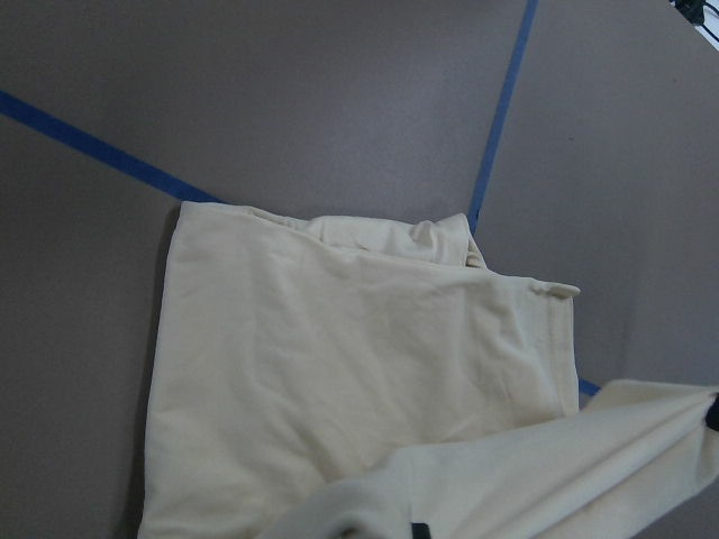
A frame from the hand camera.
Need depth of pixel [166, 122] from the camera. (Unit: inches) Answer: 11.1 inches
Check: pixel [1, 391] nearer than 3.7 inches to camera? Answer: nope
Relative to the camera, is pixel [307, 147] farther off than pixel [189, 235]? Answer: yep
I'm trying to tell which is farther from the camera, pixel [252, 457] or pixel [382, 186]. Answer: pixel [382, 186]
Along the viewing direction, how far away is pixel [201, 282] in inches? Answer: 10.9 inches
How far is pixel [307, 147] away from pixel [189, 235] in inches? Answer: 3.6 inches
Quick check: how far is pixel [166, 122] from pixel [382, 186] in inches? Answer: 5.3 inches
